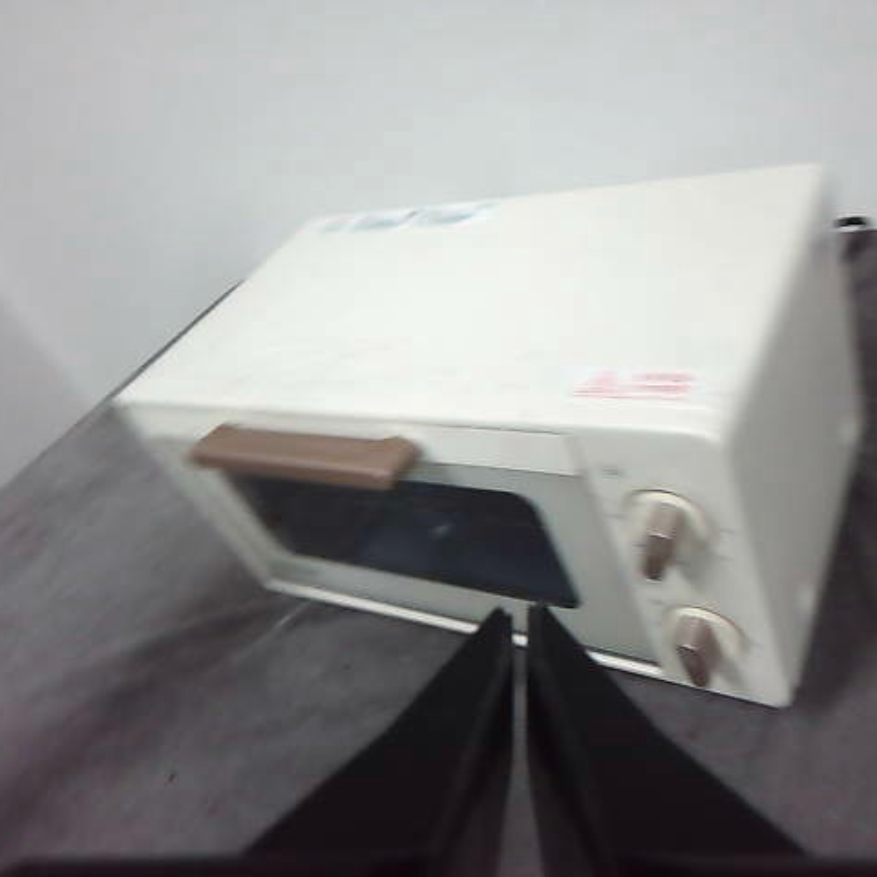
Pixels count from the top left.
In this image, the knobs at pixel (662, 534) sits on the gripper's right.
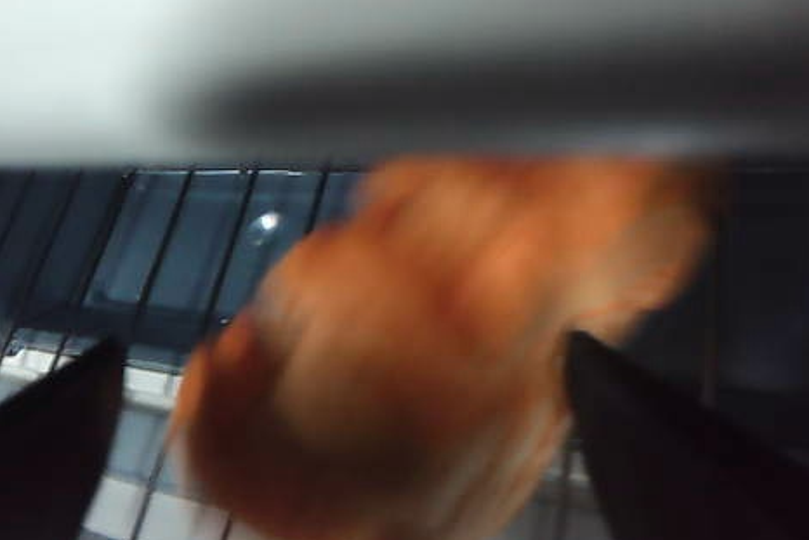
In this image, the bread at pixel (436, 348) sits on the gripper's right.
